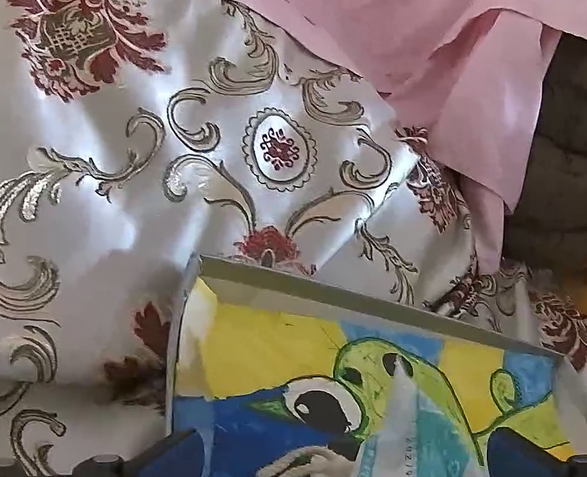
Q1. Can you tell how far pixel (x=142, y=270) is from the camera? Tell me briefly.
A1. Along the camera's viewing axis, pixel (x=142, y=270) is 10.4 in out.

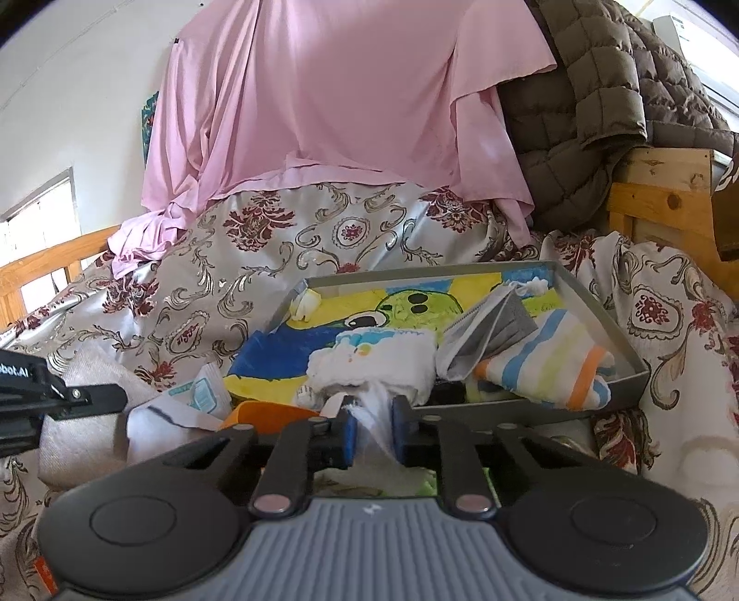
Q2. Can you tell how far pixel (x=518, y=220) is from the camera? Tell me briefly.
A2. Along the camera's viewing axis, pixel (x=518, y=220) is 21.9 in out.

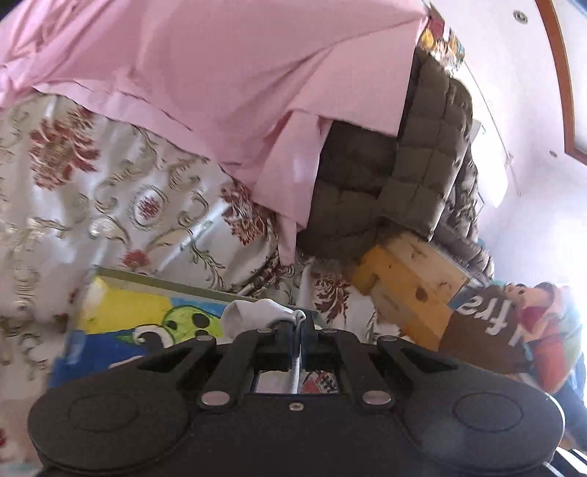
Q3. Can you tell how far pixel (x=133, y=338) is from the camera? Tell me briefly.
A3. Along the camera's viewing axis, pixel (x=133, y=338) is 10.5 in out.

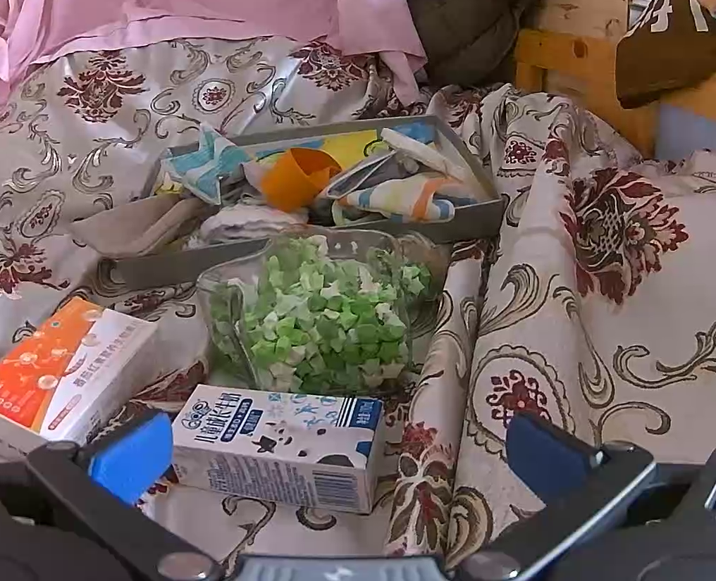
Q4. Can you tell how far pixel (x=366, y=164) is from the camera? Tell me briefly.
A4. Along the camera's viewing axis, pixel (x=366, y=164) is 17.3 in out.

